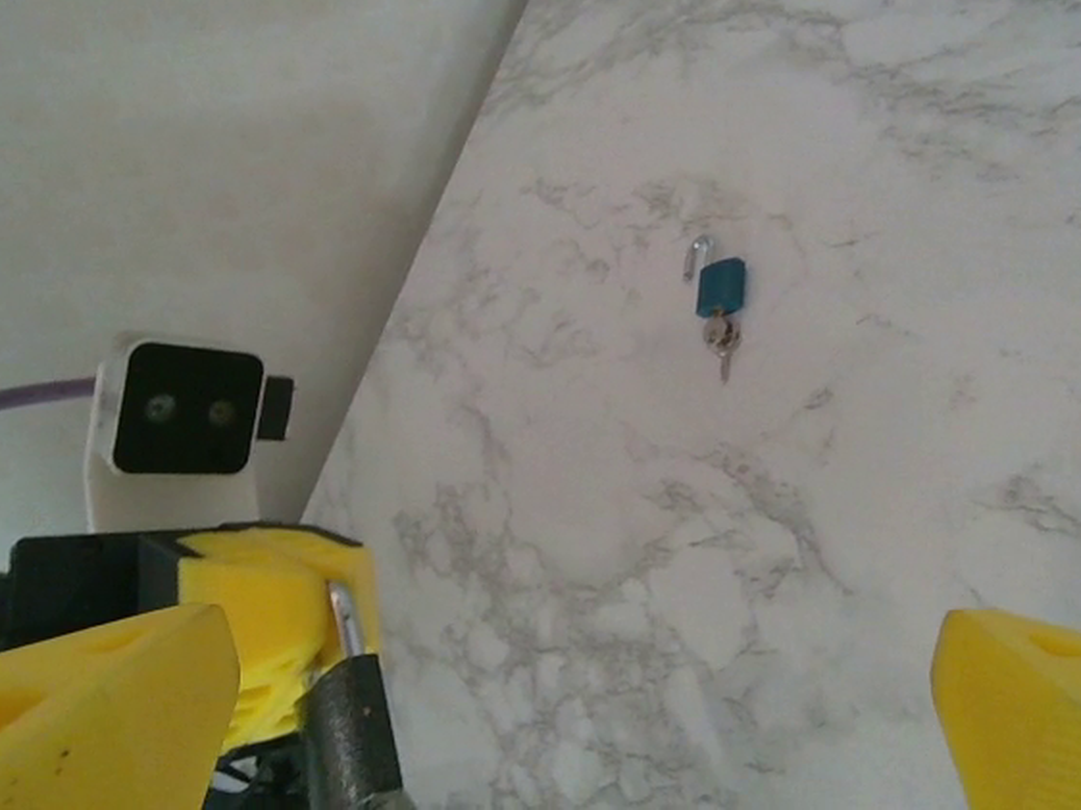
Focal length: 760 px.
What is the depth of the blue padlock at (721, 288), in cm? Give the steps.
True size ≈ 2.7 cm
Opposite edges: (721, 260), (721, 314)
Size in the image = 314 − 260 = 54 px
Distance from the camera = focal length × true size / size in the image = 760 × 2.7 / 54 = 38.0 cm
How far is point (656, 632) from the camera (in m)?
0.330
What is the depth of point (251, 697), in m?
0.175
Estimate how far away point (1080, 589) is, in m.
0.219
